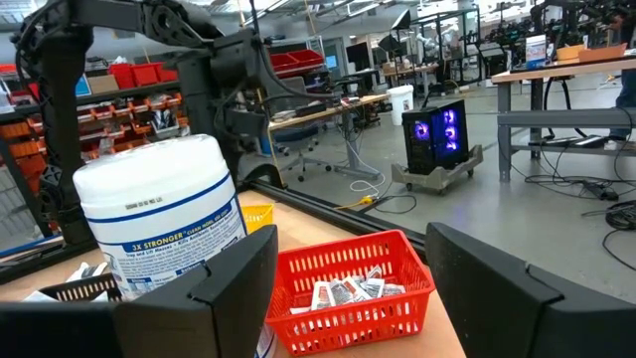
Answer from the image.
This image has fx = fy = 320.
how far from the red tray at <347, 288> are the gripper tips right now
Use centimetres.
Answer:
24.5
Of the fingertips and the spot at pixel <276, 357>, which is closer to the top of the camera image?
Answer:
the fingertips
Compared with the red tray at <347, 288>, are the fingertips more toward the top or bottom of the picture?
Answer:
top
